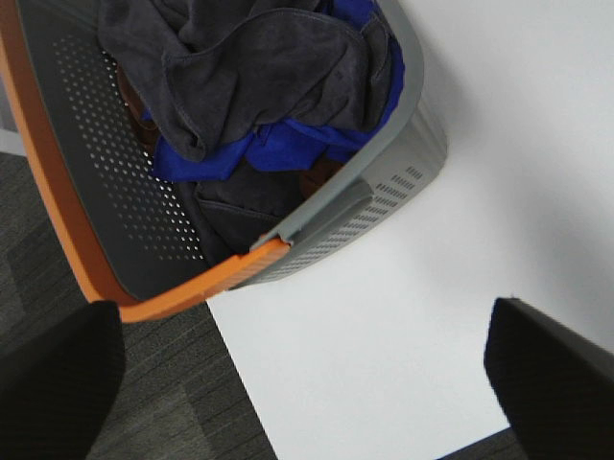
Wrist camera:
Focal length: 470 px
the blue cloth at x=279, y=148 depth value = 41 cm
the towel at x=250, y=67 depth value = 41 cm
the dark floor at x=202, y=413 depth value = 136 cm
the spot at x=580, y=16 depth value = 38 cm
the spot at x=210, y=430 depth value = 134 cm
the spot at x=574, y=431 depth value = 9 cm
